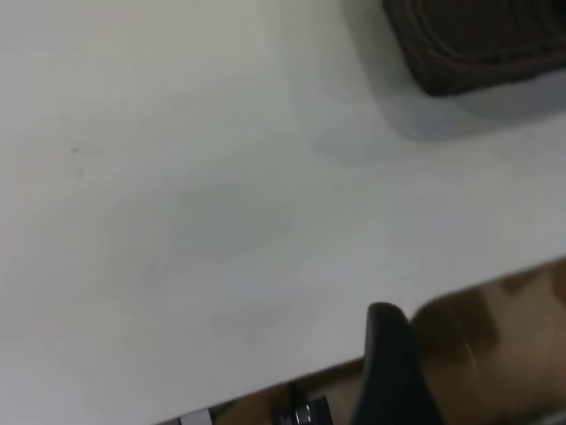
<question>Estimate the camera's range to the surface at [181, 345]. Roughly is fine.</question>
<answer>40 centimetres.</answer>
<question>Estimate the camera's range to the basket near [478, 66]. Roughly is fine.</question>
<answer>37 centimetres.</answer>
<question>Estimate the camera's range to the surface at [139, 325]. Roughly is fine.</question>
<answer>41 centimetres.</answer>
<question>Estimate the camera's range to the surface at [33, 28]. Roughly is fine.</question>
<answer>50 centimetres.</answer>
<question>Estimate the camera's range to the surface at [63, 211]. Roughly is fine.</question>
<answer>44 centimetres.</answer>
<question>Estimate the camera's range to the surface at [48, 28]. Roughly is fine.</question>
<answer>50 centimetres.</answer>
